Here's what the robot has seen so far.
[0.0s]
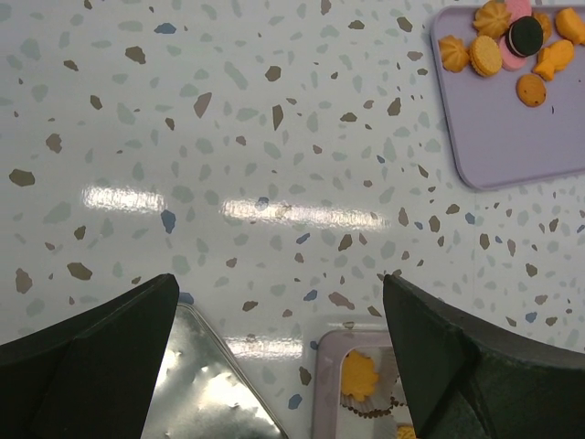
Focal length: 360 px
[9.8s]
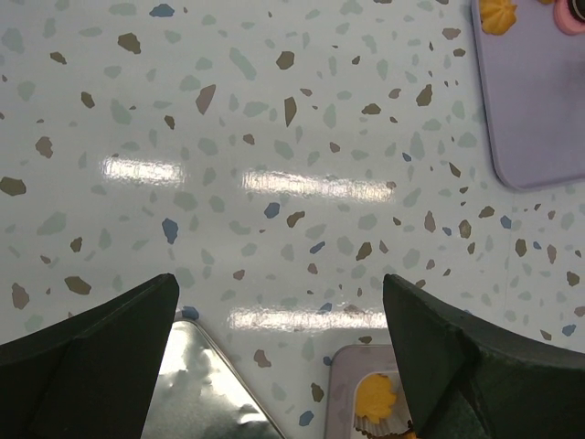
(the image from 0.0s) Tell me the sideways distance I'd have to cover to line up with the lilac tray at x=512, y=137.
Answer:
right 0.276 metres
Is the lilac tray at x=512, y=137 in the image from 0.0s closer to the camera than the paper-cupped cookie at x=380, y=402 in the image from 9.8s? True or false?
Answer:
false
